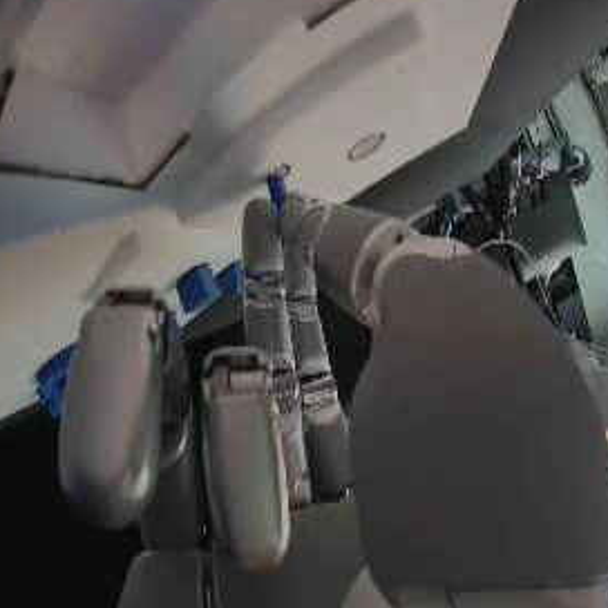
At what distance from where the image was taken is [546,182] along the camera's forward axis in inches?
45.14

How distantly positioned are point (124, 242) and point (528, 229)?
1.588 m

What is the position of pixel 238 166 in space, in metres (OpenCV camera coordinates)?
(-0.026, -0.042, 0.111)

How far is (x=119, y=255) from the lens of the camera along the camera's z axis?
4.71 inches

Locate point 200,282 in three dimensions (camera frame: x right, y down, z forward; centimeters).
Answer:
(-6.0, -1.0, 17.2)

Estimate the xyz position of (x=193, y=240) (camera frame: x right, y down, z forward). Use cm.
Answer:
(-5.6, -2.6, 14.8)

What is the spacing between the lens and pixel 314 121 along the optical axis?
105mm

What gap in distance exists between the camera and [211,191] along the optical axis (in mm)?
118

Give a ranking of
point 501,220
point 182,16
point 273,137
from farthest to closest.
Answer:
point 501,220, point 273,137, point 182,16

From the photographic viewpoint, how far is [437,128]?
185 millimetres

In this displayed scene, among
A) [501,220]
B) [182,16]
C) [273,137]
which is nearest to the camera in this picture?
[182,16]

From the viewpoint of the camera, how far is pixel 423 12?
0.077 meters

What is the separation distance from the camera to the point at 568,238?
1098 mm

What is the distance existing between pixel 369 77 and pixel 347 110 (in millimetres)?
15

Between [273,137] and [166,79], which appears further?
[273,137]

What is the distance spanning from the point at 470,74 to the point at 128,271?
191 millimetres

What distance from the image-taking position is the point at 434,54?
10.2 cm

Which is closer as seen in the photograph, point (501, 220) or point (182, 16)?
point (182, 16)

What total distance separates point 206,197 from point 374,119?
80 millimetres

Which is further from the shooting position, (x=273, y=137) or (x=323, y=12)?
(x=273, y=137)

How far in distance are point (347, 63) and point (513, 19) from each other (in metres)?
0.088

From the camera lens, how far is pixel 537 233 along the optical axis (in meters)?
1.158

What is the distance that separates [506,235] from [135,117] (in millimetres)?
772
